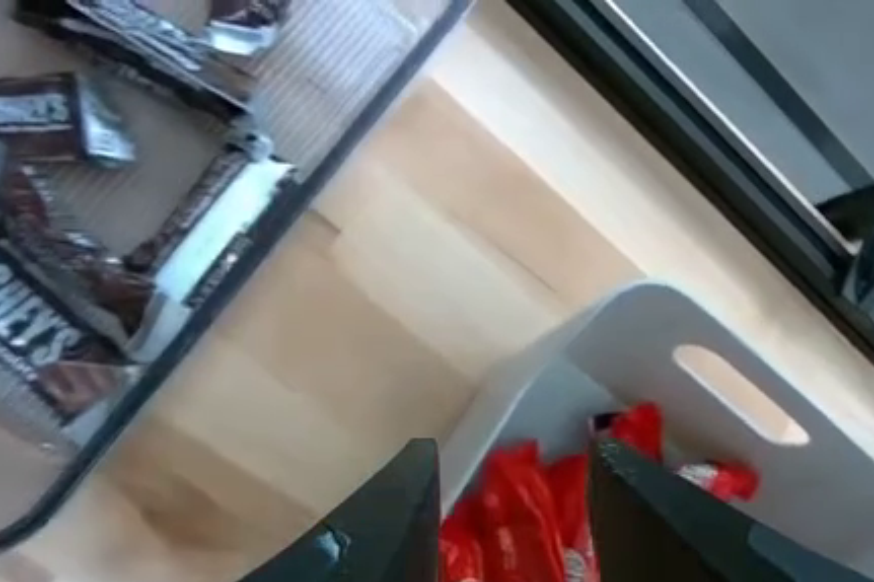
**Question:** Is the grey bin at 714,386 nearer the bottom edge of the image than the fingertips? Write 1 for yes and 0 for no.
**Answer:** 0

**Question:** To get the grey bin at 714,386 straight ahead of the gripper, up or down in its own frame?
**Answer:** Down

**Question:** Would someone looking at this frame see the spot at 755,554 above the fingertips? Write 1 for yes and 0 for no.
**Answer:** 0

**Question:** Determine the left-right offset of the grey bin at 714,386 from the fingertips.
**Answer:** Right 7.7 centimeters

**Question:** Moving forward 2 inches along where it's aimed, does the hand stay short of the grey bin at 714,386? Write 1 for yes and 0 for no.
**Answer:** 1

